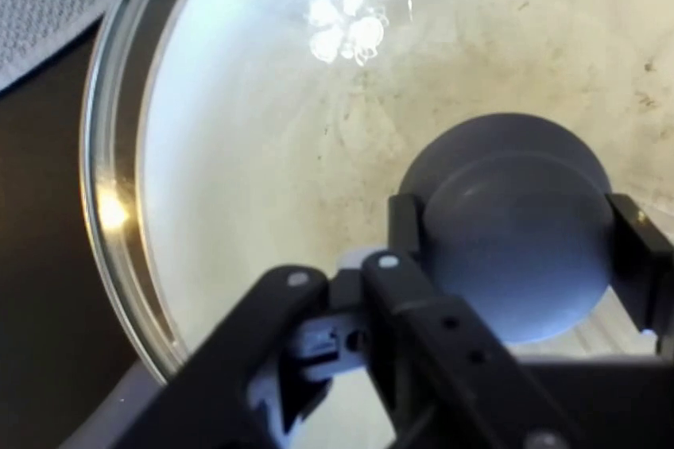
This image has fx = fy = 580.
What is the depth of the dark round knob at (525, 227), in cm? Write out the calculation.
Actual size ≈ 6.3 cm
Edges: (429, 145), (603, 293)
Size in the image = √((603 − 429)² + (293 − 145)²) = 228 px
Depth = focal length × actual size ÷ size in the image = 580 × 6.3 ÷ 228 = 16.0 cm
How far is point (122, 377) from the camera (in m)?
0.30
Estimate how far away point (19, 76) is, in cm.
26.9
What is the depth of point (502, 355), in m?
0.09
